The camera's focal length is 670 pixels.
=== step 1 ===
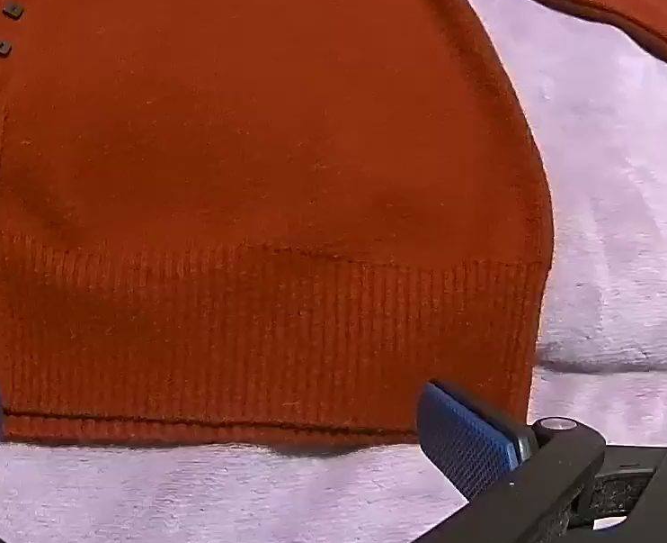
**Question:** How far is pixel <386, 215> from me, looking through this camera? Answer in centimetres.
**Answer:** 24.7 centimetres

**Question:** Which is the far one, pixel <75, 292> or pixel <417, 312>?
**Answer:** pixel <417, 312>

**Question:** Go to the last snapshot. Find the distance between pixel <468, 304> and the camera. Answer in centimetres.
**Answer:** 23.9 centimetres

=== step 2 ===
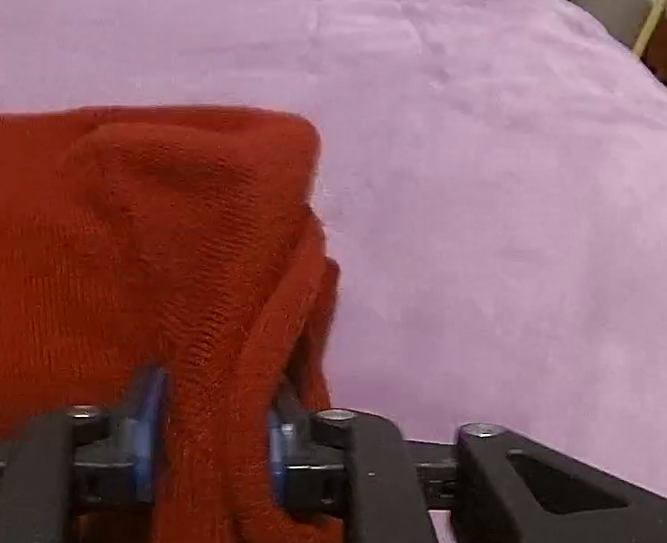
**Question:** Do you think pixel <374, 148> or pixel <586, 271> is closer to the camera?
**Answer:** pixel <586, 271>

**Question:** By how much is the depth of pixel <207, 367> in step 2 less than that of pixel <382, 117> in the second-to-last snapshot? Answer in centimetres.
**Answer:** 13.2 centimetres

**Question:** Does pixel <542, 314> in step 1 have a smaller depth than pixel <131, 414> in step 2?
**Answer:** no

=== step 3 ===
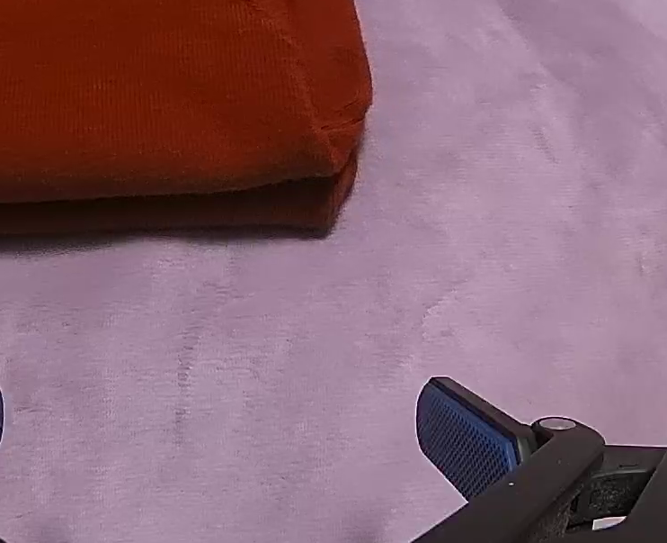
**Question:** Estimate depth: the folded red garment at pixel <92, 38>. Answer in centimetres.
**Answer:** 23.7 centimetres

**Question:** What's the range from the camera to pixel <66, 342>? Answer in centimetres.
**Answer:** 23.3 centimetres

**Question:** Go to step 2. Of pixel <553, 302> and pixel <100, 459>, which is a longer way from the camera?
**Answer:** pixel <553, 302>

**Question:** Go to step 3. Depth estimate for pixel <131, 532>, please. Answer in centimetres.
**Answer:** 21.2 centimetres

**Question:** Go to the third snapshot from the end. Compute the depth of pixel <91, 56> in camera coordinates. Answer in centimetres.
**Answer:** 25.0 centimetres

